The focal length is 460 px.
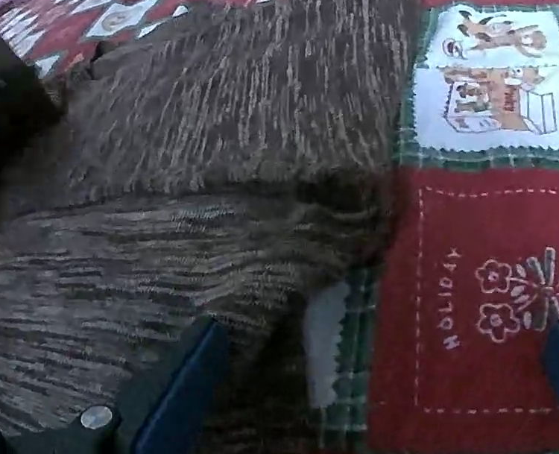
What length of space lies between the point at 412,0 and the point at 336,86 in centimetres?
8.9

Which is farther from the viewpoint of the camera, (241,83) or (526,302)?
(241,83)

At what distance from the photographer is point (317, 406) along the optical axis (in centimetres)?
11.6

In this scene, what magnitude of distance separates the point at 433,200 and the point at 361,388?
6.8 centimetres

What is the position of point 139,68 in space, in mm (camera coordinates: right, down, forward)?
(-98, -102, 282)

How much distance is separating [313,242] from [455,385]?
0.199 ft

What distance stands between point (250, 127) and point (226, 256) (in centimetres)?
6.6

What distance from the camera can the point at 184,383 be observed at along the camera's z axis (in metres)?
0.09

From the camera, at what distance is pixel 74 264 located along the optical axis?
183 millimetres

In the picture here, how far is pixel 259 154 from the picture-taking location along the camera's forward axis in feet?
0.58

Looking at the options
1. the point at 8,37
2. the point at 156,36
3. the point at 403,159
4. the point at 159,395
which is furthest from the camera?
the point at 8,37

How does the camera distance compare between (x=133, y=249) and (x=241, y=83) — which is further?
(x=241, y=83)

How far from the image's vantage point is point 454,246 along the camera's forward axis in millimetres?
133

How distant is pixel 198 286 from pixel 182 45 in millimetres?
191

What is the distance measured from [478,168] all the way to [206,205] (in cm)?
10.2

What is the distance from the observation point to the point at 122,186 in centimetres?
20.3

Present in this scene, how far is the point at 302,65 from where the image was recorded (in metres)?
0.21

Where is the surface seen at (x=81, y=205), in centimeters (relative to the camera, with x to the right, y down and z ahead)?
(-9.7, -0.9, 20.8)

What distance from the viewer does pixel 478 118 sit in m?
0.17

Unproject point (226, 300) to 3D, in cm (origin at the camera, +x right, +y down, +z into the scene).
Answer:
(-1.6, 2.2, 13.7)

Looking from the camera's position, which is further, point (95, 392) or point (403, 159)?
point (403, 159)

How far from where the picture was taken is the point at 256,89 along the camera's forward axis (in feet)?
0.69

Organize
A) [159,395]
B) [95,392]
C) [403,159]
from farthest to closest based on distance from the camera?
[403,159], [95,392], [159,395]
